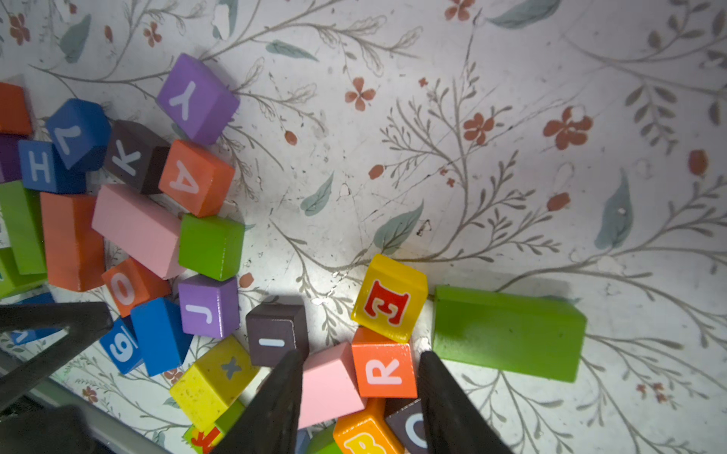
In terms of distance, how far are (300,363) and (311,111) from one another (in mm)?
111

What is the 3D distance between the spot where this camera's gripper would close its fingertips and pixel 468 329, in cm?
5.3

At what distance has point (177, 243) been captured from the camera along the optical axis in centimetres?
14.8

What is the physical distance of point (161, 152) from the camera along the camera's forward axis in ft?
0.481

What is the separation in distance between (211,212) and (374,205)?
3.75 inches

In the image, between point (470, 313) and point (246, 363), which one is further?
point (246, 363)

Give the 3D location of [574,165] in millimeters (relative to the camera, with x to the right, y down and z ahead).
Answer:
(93, -24, 111)

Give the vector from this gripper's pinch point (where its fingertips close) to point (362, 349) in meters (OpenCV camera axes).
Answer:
(0.000, 0.008, 0.033)

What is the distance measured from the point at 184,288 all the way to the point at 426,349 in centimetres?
14.2

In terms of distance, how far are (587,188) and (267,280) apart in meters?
0.168

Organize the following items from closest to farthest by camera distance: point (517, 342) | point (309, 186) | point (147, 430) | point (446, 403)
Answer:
1. point (446, 403)
2. point (517, 342)
3. point (309, 186)
4. point (147, 430)

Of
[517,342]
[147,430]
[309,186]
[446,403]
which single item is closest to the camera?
[446,403]

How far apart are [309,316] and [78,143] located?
169mm

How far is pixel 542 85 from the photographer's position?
109mm

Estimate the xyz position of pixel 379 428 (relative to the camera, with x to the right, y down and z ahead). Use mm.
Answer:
(10, 97, 130)

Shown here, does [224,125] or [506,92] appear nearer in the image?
[506,92]

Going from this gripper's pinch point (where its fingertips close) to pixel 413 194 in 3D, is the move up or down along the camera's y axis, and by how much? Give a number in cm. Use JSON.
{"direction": "up", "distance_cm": 6.4}

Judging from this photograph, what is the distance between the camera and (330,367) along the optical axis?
13.5 centimetres

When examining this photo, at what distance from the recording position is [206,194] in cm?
13.7

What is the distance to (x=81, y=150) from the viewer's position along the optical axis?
6.01 inches

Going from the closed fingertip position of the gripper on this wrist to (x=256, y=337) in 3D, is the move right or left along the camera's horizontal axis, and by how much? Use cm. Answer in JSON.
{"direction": "left", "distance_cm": 5.9}

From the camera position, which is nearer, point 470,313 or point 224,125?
point 470,313

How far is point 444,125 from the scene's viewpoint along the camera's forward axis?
0.394 feet

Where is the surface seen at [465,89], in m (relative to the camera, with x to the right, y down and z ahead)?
(0.048, -0.057, 0.116)

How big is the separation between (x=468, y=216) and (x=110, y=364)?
0.914 feet

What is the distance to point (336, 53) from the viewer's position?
12.6 cm

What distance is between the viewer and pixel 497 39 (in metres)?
0.110
